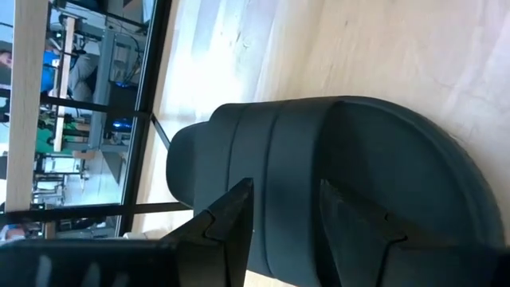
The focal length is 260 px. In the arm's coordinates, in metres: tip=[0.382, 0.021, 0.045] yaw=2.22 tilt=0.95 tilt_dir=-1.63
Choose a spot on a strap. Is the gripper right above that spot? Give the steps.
Strap: pixel (288, 159)
Where the gripper would land: (281, 191)
Error right in the picture ≈ 0.005 m
Error up in the picture ≈ 0.013 m
Picture right, in the arm's axes = (cos(yaw), sin(yaw)) = (cos(2.22), sin(2.22)) = (-0.605, 0.797)
Picture up, in the arm's axes = (-sin(yaw), cos(yaw)) = (-0.797, -0.605)
Move = error right × picture right + error up × picture up = 0.005 × (-0.605, 0.797) + 0.013 × (-0.797, -0.605) = (-0.013, -0.004) m
Target = tip + move = (0.382, 0.021) + (-0.013, -0.004) = (0.369, 0.017) m
Distance to move = √((-0.013)² + (-0.004)²) = 0.014 m
Lined up (within 0.02 m)? 0.014 < 0.02, so yes
